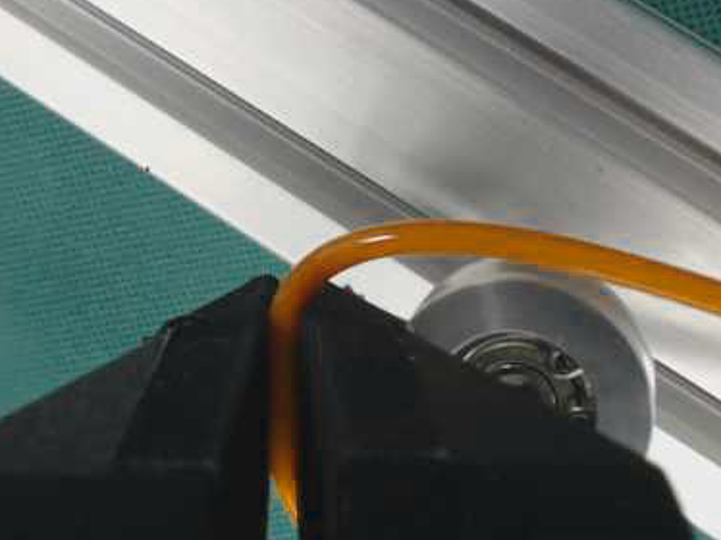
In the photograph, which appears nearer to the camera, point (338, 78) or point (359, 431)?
point (359, 431)

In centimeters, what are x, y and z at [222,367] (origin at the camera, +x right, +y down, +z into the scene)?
(-1.2, 0.9, 11.1)

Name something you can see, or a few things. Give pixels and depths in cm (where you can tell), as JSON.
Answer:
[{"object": "small silver pulley", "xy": [536, 340], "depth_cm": 15.6}, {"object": "rubber", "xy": [338, 245]}, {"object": "aluminium rail", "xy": [313, 22], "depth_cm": 20.4}]

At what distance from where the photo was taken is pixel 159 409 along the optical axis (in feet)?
0.32

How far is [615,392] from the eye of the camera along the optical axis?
154 millimetres

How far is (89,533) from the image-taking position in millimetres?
76

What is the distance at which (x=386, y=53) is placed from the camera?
0.20 meters

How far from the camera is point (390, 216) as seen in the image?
211mm

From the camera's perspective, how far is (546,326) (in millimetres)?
156

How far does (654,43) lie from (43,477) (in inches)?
5.65

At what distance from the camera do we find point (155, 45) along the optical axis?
8.30 inches

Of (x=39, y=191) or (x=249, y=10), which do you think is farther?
(x=39, y=191)

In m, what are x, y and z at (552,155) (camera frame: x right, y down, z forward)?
(0.030, -0.018, 0.200)

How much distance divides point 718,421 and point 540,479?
0.13m

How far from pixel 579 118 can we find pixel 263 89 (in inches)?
2.04

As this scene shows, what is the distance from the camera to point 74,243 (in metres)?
0.25

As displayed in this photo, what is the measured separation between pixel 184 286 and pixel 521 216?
0.243ft
